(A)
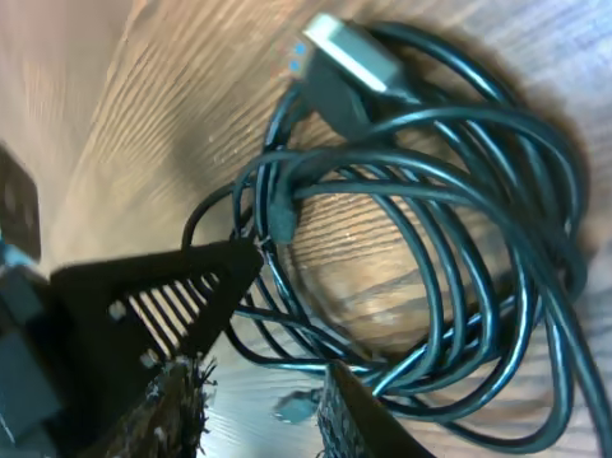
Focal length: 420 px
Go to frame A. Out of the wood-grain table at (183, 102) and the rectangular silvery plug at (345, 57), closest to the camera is the rectangular silvery plug.
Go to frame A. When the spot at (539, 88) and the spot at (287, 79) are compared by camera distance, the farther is the spot at (287, 79).
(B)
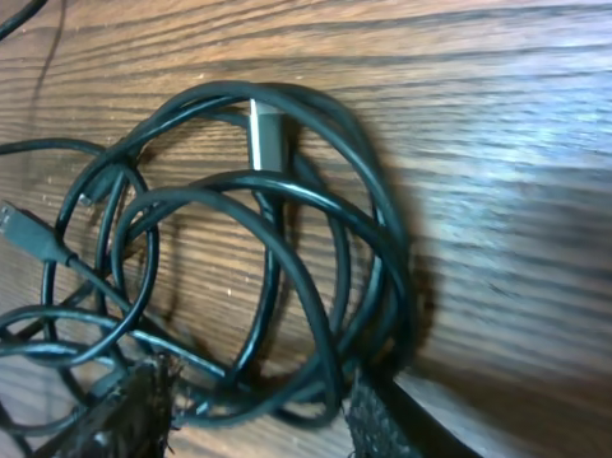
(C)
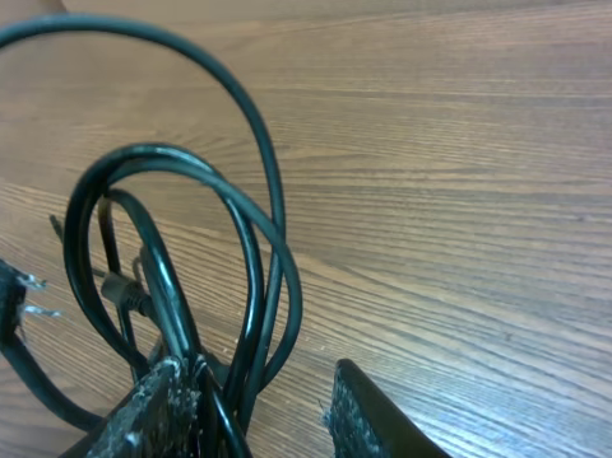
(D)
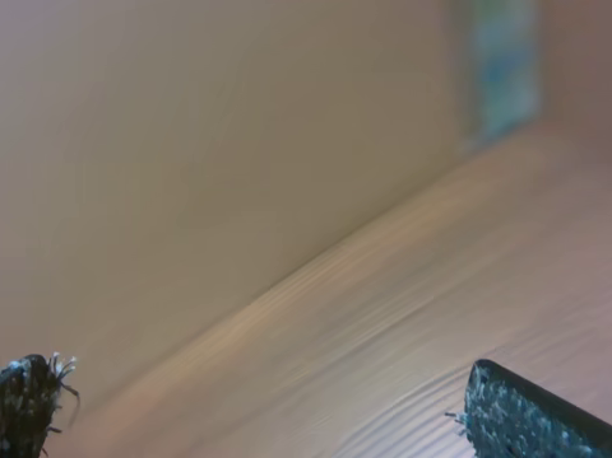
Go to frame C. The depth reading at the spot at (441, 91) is 42 centimeters.
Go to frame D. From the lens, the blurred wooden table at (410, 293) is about 56 centimeters away.
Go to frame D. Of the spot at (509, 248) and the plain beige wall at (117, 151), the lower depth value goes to the plain beige wall at (117, 151).
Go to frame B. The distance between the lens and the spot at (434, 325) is 10 centimeters.
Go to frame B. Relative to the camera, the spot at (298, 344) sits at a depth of 12 centimeters.
